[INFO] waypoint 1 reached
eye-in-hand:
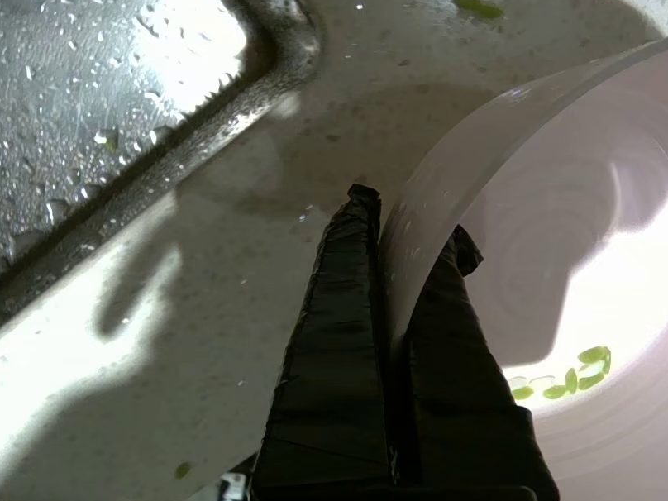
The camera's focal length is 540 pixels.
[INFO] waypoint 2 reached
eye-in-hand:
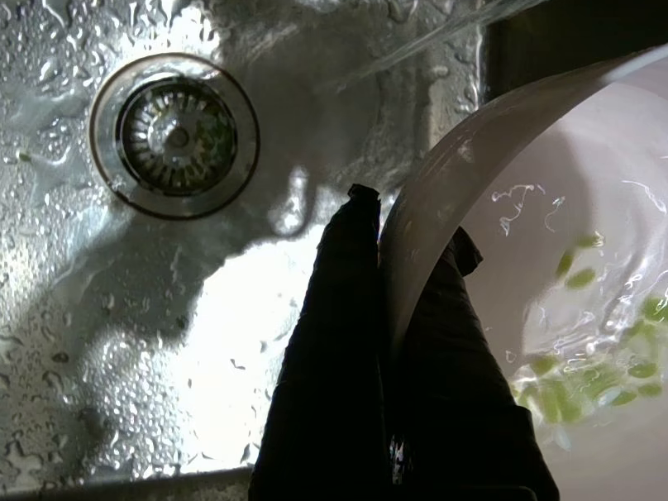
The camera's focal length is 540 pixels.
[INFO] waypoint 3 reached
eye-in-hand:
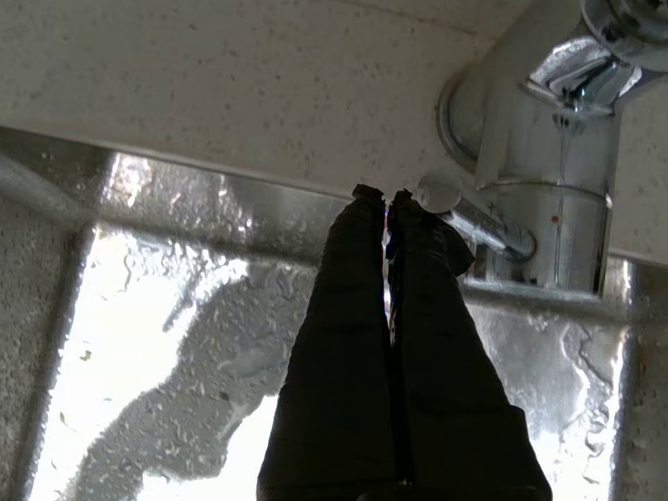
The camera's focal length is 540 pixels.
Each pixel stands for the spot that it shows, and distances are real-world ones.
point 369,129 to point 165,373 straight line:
0.29 meters
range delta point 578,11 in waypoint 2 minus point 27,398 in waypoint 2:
-0.10 meters
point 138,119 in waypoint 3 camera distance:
0.25 meters
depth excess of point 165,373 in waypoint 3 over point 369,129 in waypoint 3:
0.19 meters
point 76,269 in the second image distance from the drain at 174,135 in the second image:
0.13 meters
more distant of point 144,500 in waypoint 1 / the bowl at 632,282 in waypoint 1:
Point 144,500 in waypoint 1
